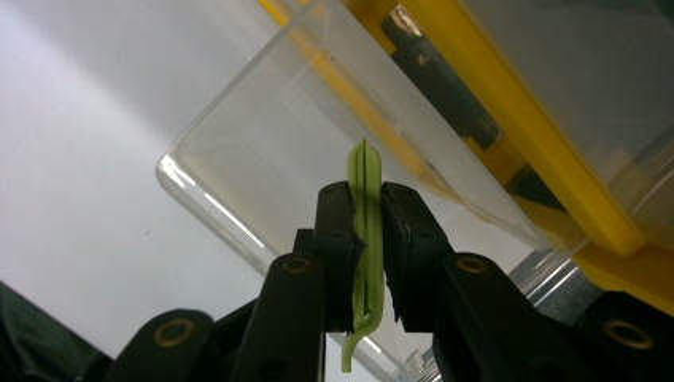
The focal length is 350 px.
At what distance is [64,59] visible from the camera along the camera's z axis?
0.914 ft

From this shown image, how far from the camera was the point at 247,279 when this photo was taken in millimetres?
321

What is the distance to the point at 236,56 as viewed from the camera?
11.27 inches

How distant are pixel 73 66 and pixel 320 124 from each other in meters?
0.21

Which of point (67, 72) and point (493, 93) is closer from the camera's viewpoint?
point (493, 93)

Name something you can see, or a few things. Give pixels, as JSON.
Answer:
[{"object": "clear plastic drawer", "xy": [302, 159]}]

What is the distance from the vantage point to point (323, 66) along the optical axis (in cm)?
28.3

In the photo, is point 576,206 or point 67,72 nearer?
point 576,206

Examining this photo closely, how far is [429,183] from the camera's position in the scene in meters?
0.30

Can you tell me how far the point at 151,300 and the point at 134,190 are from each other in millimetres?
103

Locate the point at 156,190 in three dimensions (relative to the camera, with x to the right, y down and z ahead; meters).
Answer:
(-0.158, 0.000, 0.302)

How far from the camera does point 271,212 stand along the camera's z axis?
31.1cm

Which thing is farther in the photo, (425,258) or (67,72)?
(67,72)

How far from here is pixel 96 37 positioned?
27.7 centimetres

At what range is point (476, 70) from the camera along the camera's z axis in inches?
3.66

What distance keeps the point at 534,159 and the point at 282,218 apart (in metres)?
0.24

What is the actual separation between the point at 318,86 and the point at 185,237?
179 millimetres

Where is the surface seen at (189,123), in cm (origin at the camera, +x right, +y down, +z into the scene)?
(-12.5, -5.7, 29.3)
